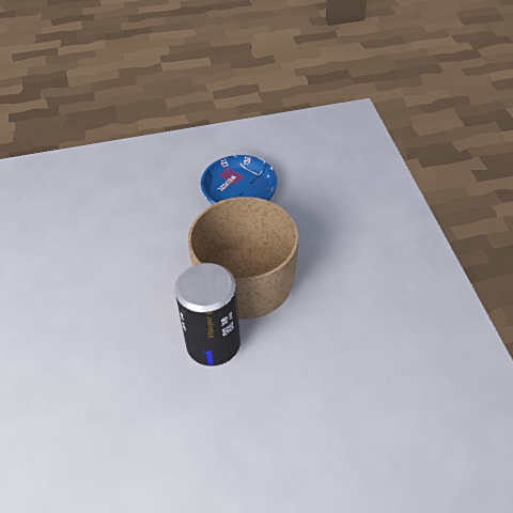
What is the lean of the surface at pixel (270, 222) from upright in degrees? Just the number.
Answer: 2
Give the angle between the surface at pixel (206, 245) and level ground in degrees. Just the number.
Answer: 85
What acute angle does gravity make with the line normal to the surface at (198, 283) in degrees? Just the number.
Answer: 0
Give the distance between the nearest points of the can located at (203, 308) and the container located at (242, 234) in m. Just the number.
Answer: 0.005
